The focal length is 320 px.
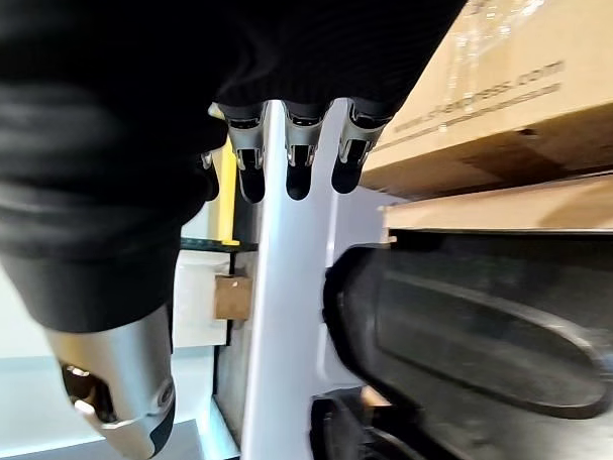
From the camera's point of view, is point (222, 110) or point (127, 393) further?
point (222, 110)

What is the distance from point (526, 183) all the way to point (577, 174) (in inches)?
1.12

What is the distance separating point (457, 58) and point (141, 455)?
23.8cm

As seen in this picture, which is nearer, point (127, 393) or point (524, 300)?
point (127, 393)

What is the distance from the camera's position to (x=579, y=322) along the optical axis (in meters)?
0.19

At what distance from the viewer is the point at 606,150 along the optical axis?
0.599ft

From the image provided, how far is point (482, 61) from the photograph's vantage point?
18.7 cm

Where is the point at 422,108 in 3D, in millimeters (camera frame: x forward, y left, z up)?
(218, -75, 78)

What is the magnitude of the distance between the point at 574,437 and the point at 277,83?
249 millimetres

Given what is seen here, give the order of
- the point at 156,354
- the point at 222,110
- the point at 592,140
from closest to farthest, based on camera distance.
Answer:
the point at 156,354 < the point at 222,110 < the point at 592,140

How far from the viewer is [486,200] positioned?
0.23 m

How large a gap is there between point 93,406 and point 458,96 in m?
0.22

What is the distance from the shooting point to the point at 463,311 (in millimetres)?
251

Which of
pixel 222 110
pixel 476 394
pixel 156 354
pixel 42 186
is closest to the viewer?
pixel 42 186

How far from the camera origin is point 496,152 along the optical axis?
0.20m

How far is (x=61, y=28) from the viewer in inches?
1.45

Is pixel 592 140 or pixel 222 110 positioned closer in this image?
pixel 222 110

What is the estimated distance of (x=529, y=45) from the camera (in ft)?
0.56

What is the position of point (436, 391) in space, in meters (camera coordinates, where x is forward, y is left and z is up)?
(0.265, -0.107, -0.134)

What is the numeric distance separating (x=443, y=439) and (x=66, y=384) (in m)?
0.29

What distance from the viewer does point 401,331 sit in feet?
0.98

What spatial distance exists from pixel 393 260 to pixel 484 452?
0.527 ft

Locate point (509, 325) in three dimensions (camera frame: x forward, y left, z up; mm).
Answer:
(222, -136, -65)
